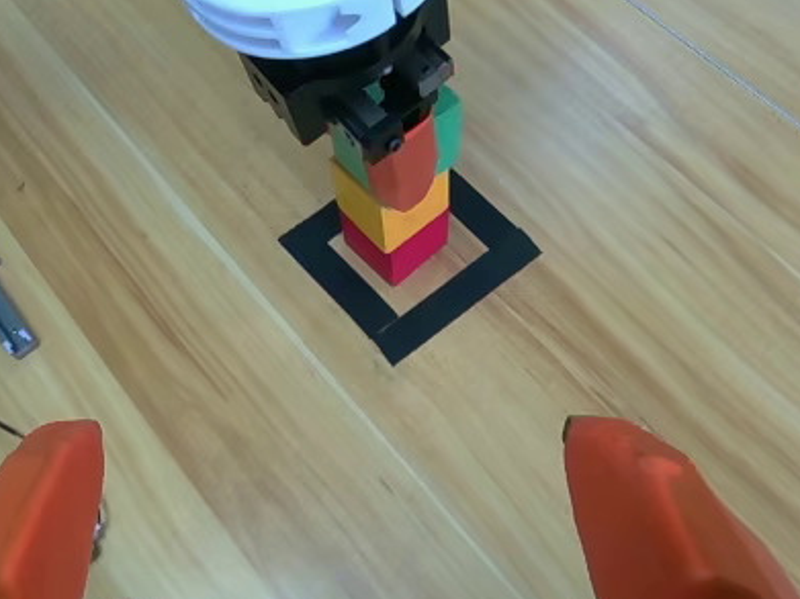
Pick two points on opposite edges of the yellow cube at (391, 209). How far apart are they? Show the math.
True size: about 5.0 cm
Opposite edges: (338, 204), (439, 215)
Size in pixels = sqrt((439 - 338)^2 + (215 - 204)^2) = 102 px
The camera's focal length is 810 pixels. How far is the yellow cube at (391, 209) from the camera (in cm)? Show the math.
Depth = focal length * true size / size in pixels = 810 * 5.0 / 102 = 39.7 cm
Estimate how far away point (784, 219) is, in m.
0.415
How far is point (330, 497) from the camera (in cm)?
40.1
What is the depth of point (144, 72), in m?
0.508
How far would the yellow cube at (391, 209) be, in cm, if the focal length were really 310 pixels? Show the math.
Depth = focal length * true size / size in pixels = 310 * 5.0 / 102 = 15.2 cm
